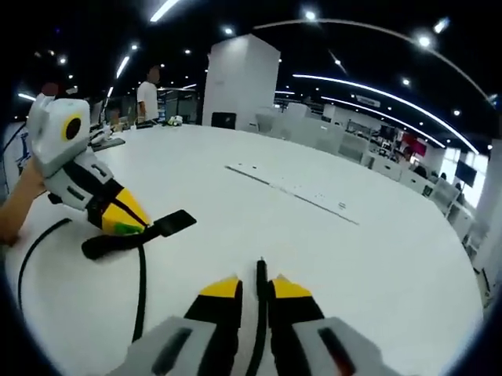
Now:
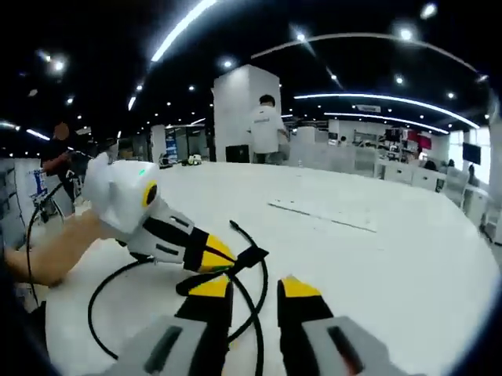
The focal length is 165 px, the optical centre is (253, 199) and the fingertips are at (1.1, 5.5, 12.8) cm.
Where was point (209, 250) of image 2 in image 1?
[118, 204]
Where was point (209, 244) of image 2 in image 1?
[120, 198]
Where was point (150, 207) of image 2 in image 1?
[74, 147]
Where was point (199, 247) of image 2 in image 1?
[108, 198]
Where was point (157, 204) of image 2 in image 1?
[84, 150]
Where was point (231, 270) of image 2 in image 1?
[141, 237]
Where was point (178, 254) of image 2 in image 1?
[83, 200]
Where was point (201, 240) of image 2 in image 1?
[113, 191]
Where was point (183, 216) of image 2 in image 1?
[104, 166]
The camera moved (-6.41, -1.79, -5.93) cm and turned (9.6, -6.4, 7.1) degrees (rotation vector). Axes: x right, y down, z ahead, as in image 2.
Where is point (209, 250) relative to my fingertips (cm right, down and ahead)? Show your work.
Match in image 1: (118, 204)
Lens distortion: too large to triangulate
Estimated depth ~ 19.0 cm
Right of the camera ~ -5.3 cm
Down from the camera ~ 6.2 cm
From the fingertips = (right, down, depth) - fingertips = (-5.3, 6.2, 19.0) - (1.1, 5.5, 12.8) = (-6.4, 0.7, 6.2) cm
Between the fingers? no
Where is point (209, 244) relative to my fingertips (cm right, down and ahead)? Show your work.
Match in image 1: (120, 198)
Lens distortion: too large to triangulate
Estimated depth ~ 19.2 cm
Right of the camera ~ -5.3 cm
Down from the camera ~ 5.5 cm
From the fingertips = (right, down, depth) - fingertips = (-5.3, 5.5, 19.2) - (1.1, 5.5, 12.8) = (-6.4, 0.0, 6.4) cm
Between the fingers? no
